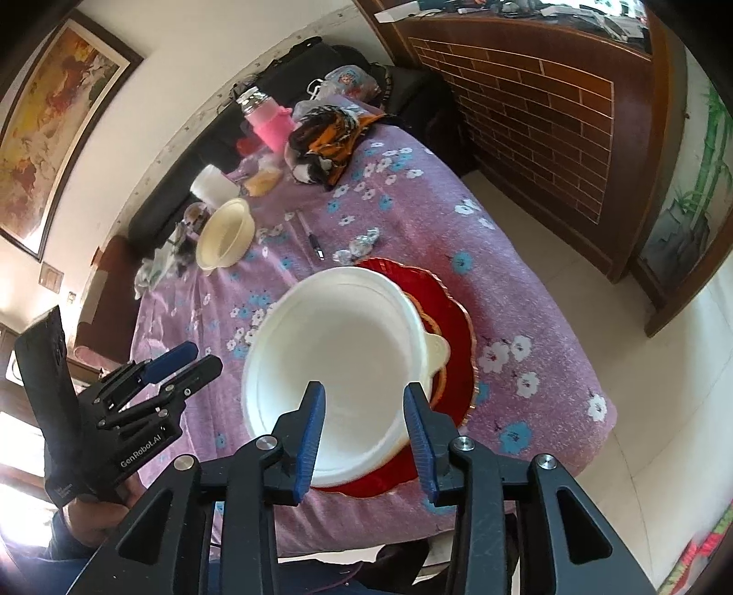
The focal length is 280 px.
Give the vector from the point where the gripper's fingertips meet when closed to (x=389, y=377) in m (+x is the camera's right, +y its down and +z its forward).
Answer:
(0.019, 0.010, 0.078)

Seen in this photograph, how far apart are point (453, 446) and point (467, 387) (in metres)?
0.115

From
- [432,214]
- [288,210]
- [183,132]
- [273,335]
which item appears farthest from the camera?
[183,132]

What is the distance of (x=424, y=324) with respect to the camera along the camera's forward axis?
0.747 feet

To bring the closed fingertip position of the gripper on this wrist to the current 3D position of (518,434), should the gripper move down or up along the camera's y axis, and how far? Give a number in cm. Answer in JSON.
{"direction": "down", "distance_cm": 5.3}

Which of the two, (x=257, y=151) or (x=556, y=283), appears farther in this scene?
(x=556, y=283)

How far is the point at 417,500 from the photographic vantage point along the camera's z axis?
7.55 inches

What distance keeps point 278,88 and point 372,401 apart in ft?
5.383

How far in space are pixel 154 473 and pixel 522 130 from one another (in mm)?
1365

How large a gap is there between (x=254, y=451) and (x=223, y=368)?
358 millimetres

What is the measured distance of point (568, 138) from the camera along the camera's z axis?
51.3cm

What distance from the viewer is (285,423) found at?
3.53 inches

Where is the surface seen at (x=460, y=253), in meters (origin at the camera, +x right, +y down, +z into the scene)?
(0.092, -0.059, 0.249)

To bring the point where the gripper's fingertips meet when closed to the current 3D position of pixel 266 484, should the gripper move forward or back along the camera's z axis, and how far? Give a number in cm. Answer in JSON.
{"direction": "back", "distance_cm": 6.5}

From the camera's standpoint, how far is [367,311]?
0.214 metres

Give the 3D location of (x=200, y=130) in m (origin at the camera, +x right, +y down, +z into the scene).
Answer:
(-1.018, -1.172, 1.270)

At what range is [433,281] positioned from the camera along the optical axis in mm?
219

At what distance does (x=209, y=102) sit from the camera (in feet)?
3.786

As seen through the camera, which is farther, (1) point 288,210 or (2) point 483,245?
(1) point 288,210

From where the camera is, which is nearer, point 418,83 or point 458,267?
point 458,267

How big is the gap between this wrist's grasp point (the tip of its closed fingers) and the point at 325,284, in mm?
112

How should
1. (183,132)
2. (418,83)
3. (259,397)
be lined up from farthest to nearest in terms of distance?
(183,132)
(418,83)
(259,397)

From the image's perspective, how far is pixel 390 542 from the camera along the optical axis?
19.5 cm

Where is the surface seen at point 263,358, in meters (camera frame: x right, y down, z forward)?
(-0.083, 0.036, 0.225)

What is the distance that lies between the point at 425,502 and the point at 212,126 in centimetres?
183.5

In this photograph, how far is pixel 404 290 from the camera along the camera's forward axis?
238 millimetres

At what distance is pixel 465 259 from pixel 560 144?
74.0 cm
